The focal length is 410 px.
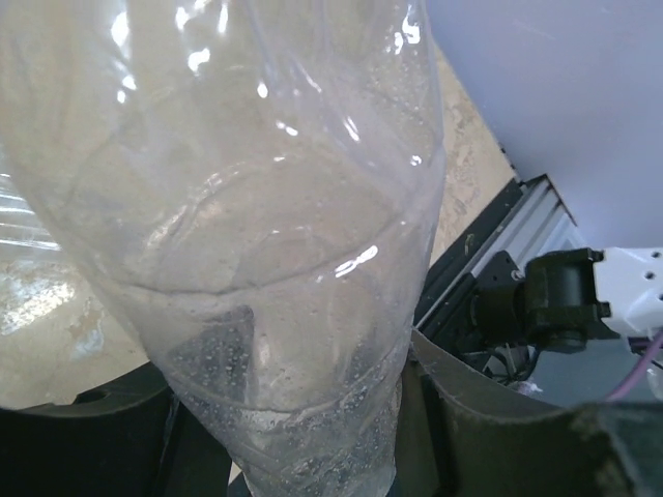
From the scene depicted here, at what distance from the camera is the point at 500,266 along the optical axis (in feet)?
1.662

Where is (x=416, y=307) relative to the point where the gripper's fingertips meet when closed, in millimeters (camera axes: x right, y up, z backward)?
(92, -35, -284)

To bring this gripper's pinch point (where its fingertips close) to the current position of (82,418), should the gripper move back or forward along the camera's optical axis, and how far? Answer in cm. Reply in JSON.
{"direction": "back", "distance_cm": 9.6}

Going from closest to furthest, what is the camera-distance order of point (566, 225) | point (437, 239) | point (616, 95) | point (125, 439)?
1. point (125, 439)
2. point (437, 239)
3. point (616, 95)
4. point (566, 225)

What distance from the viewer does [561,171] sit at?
0.609 meters

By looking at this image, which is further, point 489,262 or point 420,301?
point 489,262

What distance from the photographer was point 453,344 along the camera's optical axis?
1.402 ft

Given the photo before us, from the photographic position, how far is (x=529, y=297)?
37.3 cm

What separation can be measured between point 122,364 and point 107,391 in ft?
0.751

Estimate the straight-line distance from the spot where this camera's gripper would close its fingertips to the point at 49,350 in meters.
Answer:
0.209

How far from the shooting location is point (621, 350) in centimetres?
62.2

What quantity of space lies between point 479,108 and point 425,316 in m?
0.355

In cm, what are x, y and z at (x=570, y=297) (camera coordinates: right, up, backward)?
(19.8, -3.9, -34.1)

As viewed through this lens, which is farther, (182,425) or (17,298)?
(17,298)

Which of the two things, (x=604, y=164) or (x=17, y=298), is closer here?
(x=17, y=298)

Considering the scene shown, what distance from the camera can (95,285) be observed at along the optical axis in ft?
0.889

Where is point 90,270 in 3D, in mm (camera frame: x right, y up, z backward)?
(-170, -13, -274)

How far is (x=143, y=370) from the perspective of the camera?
89 mm

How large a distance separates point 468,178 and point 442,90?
13.0 cm

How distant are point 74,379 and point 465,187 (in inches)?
18.19

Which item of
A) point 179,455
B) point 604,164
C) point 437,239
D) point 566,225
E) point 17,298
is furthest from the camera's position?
point 566,225

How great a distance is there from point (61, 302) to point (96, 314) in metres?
0.022

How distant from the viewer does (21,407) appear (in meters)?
0.242

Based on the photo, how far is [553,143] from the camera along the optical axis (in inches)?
23.29

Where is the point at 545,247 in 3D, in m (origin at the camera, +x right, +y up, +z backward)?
(0.299, 0.006, -0.579)

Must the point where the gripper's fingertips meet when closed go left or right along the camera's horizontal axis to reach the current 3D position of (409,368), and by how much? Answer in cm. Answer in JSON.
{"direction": "right", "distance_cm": 2.6}

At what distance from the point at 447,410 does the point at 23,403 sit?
279 mm
